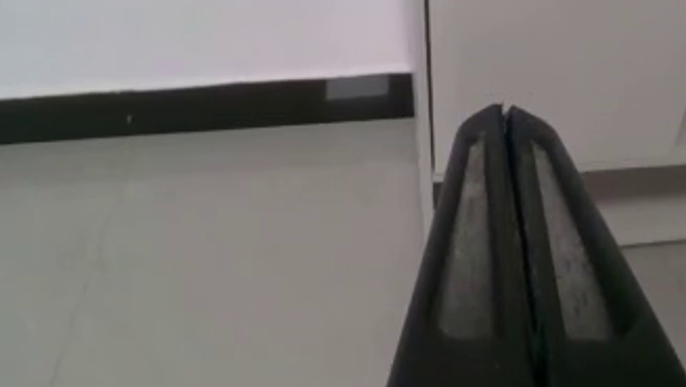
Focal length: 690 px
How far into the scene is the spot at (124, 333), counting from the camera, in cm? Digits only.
68.5
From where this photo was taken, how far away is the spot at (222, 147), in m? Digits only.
0.836
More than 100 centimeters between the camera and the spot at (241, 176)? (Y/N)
N.
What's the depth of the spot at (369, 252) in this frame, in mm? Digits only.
715
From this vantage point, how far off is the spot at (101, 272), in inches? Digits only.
28.9
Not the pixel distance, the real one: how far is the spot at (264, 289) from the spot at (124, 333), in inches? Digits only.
5.3
